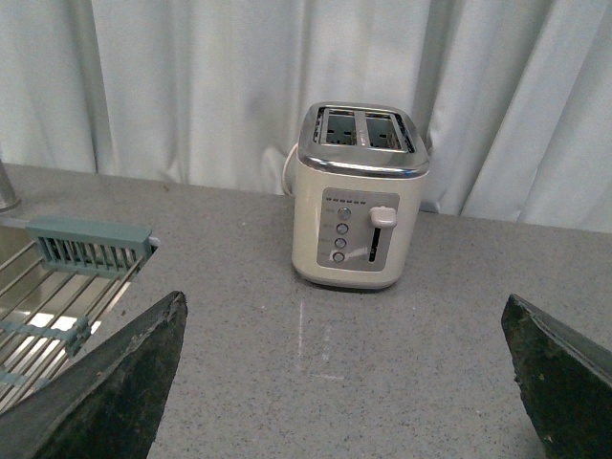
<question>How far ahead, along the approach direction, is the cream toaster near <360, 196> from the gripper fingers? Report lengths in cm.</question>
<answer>29.8 cm</answer>
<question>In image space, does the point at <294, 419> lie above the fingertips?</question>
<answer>no</answer>
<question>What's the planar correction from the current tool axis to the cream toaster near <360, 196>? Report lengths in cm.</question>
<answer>right: 4.9 cm, down: 10.2 cm</answer>
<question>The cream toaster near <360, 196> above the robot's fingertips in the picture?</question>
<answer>yes</answer>
